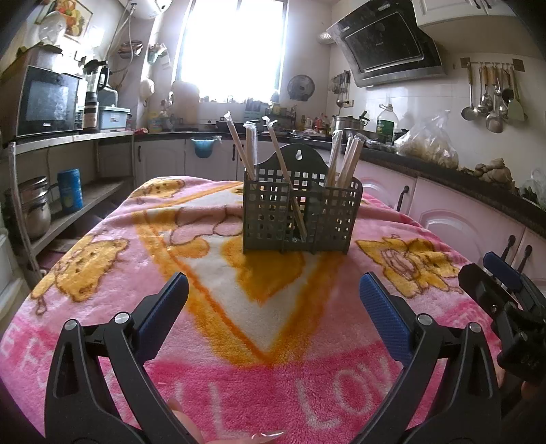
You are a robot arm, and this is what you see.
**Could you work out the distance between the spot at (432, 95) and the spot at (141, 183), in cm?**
213.1 cm

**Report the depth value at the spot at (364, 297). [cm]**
9.9 cm

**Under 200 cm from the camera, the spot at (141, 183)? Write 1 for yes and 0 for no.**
1

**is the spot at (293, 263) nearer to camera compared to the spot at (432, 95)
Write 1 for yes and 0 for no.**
1

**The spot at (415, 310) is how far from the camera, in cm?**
20.4 cm

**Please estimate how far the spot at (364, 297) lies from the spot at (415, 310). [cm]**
18.5 cm

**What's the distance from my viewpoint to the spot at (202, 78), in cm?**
176.9 cm

